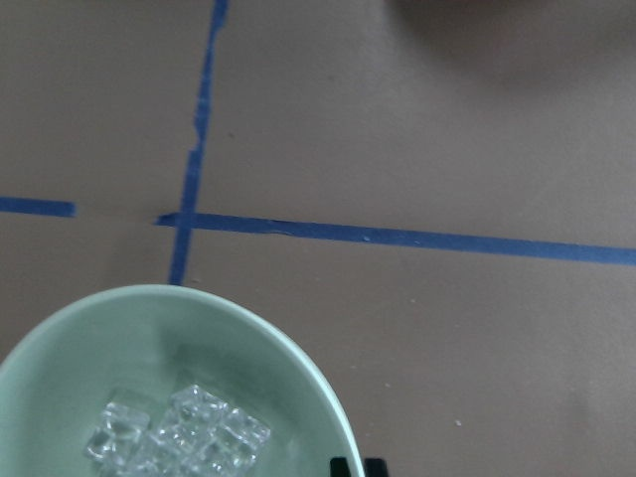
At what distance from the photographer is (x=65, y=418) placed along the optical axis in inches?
7.88

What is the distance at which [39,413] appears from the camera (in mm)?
195

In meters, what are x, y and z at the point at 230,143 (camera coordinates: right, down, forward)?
(-0.057, -0.060, 0.295)

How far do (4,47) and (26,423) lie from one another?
25.7 centimetres

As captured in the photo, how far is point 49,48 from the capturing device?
1.018 ft

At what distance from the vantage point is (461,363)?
10.62 inches

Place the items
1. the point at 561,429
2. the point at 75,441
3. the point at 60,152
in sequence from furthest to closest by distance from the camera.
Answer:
the point at 60,152, the point at 561,429, the point at 75,441

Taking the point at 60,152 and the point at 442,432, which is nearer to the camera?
the point at 442,432

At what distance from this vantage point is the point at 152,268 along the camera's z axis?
286mm

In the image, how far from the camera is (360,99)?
29.5cm

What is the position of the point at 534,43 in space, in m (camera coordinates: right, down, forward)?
(0.138, -0.125, 0.295)

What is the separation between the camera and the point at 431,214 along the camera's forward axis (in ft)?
0.928

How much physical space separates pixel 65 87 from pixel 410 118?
0.229 metres

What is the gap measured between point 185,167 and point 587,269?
255 millimetres

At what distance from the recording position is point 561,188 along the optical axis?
11.08 inches

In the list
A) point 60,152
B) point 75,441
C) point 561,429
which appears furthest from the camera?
point 60,152

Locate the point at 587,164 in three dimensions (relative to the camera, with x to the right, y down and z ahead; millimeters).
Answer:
(165, -45, 283)

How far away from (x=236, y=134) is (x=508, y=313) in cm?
20.1

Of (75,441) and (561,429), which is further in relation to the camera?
(561,429)

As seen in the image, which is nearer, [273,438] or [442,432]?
[273,438]

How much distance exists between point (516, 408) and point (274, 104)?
0.235m

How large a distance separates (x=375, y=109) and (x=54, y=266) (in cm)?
22.6

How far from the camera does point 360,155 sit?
0.290 meters
